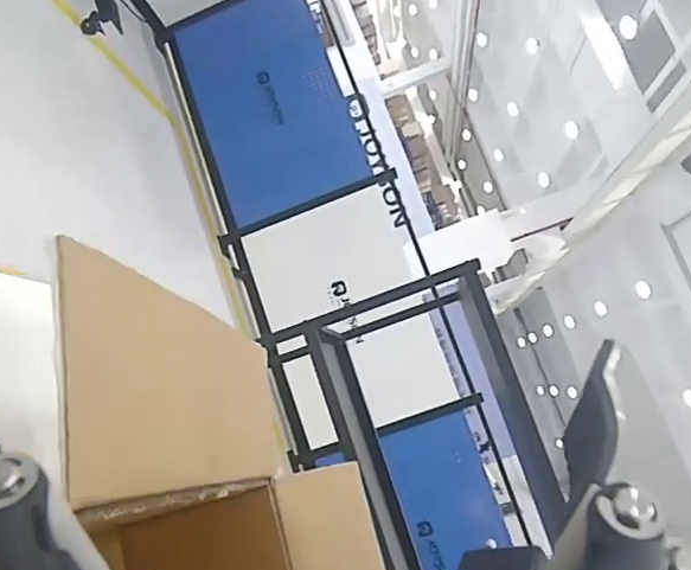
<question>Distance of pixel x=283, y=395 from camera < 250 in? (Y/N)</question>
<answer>Y</answer>
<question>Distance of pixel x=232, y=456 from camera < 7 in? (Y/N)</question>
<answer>N</answer>
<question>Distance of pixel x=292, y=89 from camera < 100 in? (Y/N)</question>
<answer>N</answer>
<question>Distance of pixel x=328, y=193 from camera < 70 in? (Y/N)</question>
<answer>N</answer>
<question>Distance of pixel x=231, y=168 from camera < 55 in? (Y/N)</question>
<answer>N</answer>
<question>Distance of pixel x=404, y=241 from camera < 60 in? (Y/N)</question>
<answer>N</answer>
